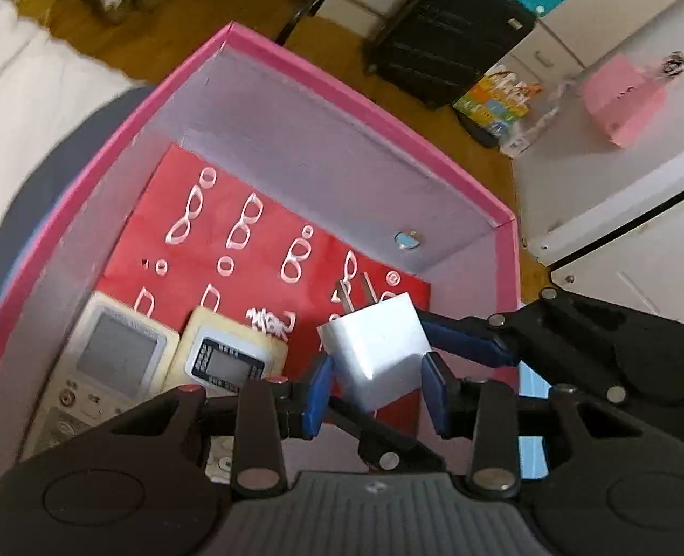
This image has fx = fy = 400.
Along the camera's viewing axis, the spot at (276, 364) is 20.5 centimetres out.
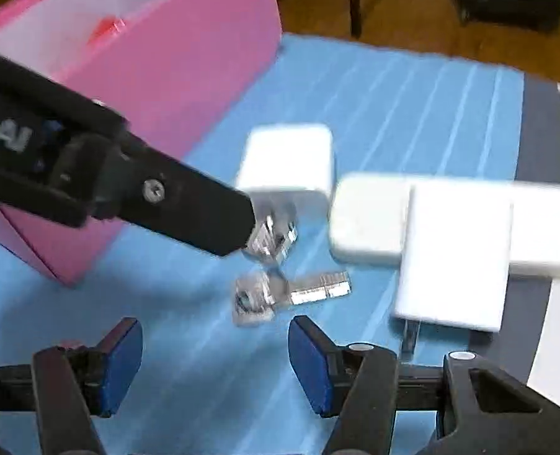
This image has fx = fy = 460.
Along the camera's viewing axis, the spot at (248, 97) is 35.9 centimetres out.
